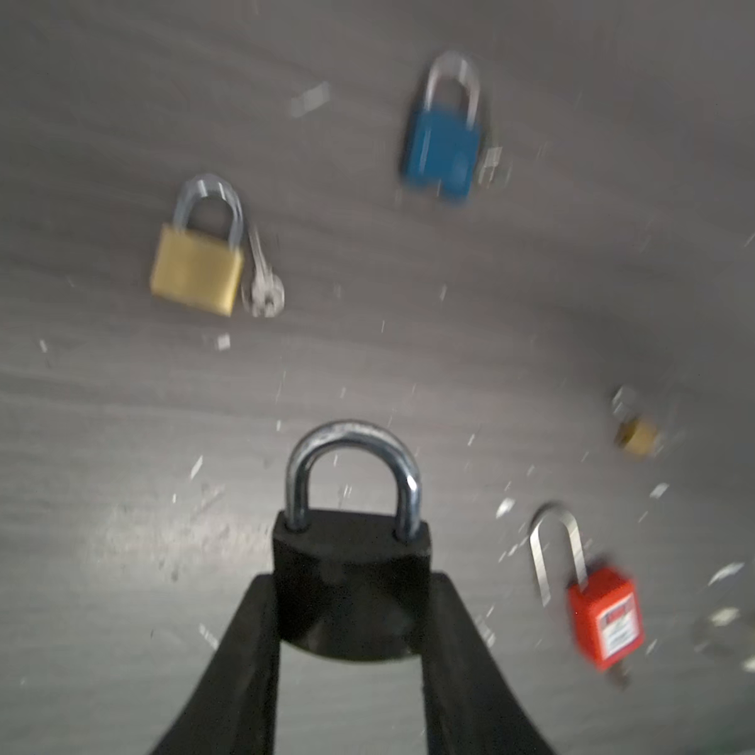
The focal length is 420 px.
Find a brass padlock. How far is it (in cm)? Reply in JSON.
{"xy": [199, 263], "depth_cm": 18.7}
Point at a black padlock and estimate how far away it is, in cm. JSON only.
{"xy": [350, 559], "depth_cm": 8.0}
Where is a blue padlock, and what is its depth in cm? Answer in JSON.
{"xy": [447, 134], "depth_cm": 21.6}
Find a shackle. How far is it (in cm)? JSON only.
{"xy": [341, 433], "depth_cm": 8.5}
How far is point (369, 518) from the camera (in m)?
0.090
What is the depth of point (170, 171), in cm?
18.9
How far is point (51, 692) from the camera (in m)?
0.190
